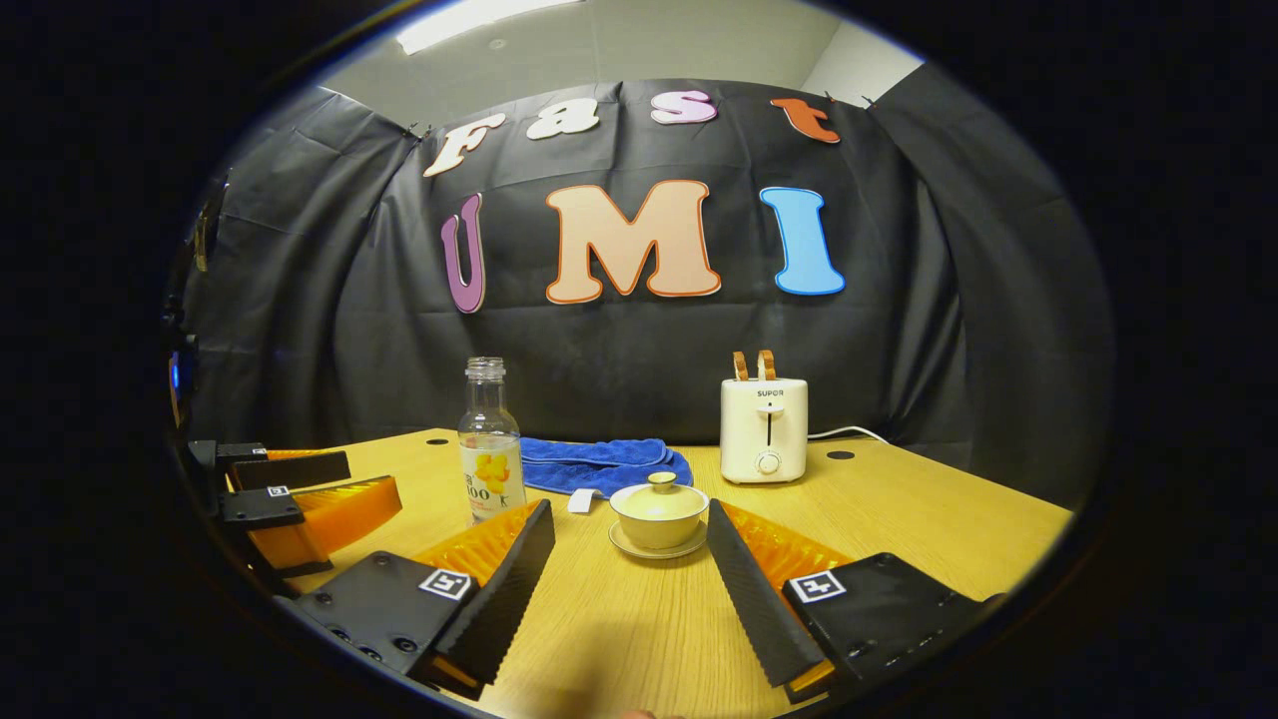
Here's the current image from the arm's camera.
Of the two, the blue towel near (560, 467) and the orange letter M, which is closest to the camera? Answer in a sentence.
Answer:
When the blue towel near (560, 467) and the orange letter M are compared by distance to the camera, the closer is the blue towel.
